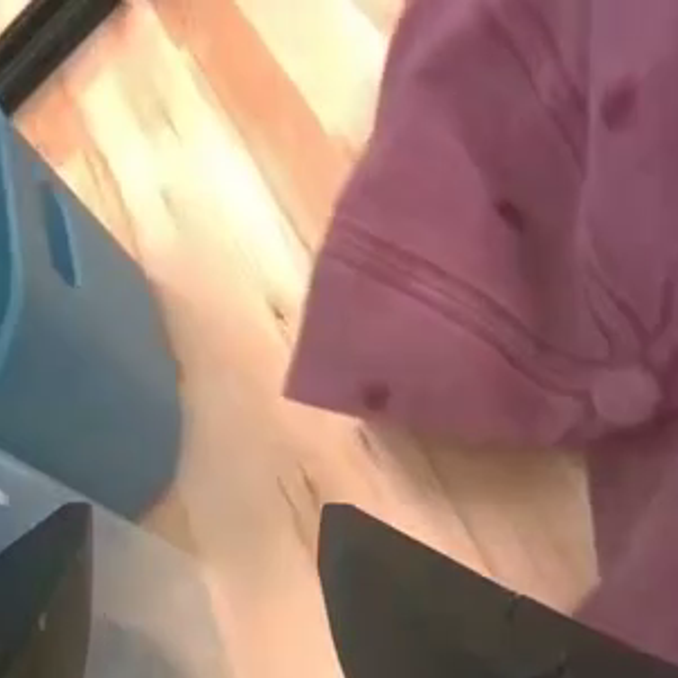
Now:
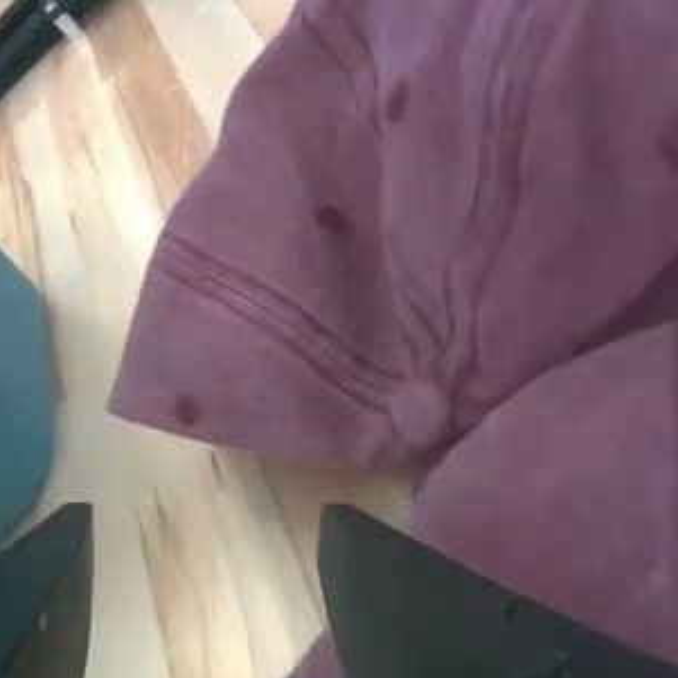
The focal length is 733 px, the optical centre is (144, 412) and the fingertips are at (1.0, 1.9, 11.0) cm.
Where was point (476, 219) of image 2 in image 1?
out of view
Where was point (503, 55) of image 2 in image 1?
out of view
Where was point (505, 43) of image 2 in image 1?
out of view
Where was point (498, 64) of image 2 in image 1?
out of view
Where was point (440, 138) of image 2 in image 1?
[669, 143]
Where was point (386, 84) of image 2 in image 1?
[599, 86]
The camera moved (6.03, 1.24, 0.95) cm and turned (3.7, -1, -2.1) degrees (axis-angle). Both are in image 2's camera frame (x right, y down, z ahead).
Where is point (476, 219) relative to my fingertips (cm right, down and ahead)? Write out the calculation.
In image 1: out of view, so can't triangulate
Estimated depth ≈ 14.8 cm
Right of the camera = (x - centre x) * depth / focal length = (476 - 144) * 14.8 / 733 = 6.7 cm
Down from the camera = (y - centre y) * depth / focal length = (219 - 412) * 14.8 / 733 = -3.9 cm
Offset = (right, down, depth) - fingertips = (6.7, -3.9, 14.8) - (1.0, 1.9, 11.0) = (5.7, -5.8, 3.8) cm
Would the fingertips close on that exact spot? no
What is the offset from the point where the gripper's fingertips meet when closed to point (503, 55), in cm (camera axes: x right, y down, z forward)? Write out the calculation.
In image 1: out of view, so can't triangulate
Estimated depth ≈ 13.8 cm
Right of the camera ≈ 6.9 cm
Down from the camera ≈ -6.8 cm
Offset = (right, down, depth) - fingertips = (6.9, -6.8, 13.8) - (1.0, 1.9, 11.0) = (5.9, -8.7, 2.8) cm
Would the fingertips close on that exact spot? no
